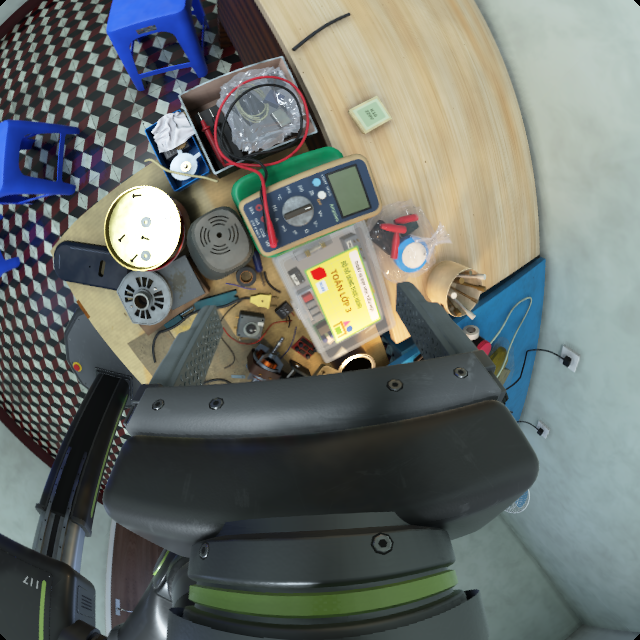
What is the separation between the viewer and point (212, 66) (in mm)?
700

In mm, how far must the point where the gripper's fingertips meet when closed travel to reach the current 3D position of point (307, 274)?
279

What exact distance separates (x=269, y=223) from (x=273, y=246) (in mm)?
30

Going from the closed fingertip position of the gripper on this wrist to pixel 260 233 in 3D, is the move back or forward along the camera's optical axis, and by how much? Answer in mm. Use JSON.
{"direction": "forward", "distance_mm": 175}

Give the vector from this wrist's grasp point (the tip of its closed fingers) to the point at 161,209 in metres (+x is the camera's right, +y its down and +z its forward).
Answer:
(-0.245, -0.168, 0.191)

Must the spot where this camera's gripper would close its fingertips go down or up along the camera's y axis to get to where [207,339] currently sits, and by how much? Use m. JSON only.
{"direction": "down", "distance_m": 0.019}

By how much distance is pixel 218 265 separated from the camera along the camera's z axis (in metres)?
0.37

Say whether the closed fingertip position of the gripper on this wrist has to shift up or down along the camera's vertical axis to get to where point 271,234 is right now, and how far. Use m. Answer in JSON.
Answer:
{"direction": "up", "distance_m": 0.097}

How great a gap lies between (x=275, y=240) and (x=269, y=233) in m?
0.01

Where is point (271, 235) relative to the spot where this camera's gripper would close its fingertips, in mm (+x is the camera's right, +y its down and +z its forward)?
(-52, -96, 154)

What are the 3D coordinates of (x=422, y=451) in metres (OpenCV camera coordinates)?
(0.022, 0.029, 0.051)

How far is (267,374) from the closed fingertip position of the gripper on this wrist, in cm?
40.9

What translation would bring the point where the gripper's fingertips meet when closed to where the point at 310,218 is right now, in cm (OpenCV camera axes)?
(-0.4, -12.2, 16.6)

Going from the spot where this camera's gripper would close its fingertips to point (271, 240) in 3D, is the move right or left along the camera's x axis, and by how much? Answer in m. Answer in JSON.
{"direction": "left", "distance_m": 0.052}

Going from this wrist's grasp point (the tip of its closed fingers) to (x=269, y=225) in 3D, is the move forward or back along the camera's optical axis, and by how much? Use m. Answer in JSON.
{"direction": "forward", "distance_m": 0.148}

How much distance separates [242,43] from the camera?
464 millimetres

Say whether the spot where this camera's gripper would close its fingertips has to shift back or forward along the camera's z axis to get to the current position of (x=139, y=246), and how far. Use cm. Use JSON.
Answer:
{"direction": "forward", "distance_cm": 20.3}

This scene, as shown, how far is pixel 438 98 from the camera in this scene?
1.259 feet

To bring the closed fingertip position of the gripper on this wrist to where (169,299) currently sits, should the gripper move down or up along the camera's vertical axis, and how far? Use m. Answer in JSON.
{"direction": "up", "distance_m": 0.029}
